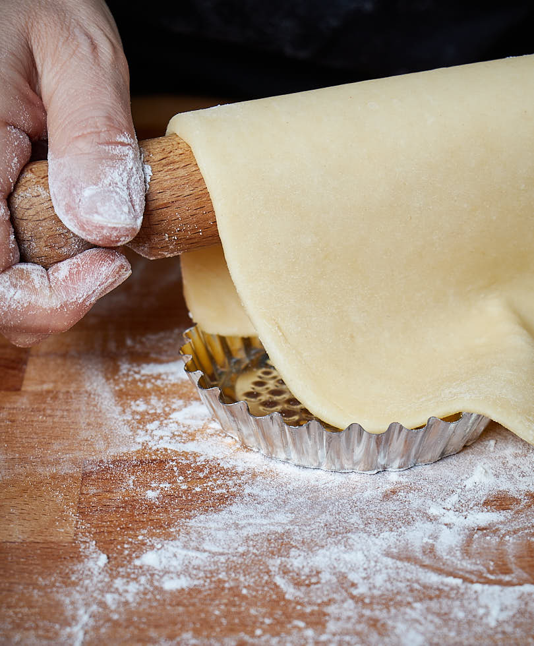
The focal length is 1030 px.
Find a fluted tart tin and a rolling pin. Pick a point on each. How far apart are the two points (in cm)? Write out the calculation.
Fluted tart tin: at (293, 426), depth ≈ 33.1 cm
Rolling pin: at (160, 217), depth ≈ 31.1 cm
Gap in the image plane ≈ 7.7 cm
Depth gap = 33.1 - 31.1 = 2.0 cm
Total distance = sqrt(gap in the image plane^2 + depth gap^2) = sqrt(7.7^2 + 2.0^2) = 8.0 cm
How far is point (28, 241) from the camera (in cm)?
30.8
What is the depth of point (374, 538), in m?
0.294
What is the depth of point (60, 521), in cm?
30.2
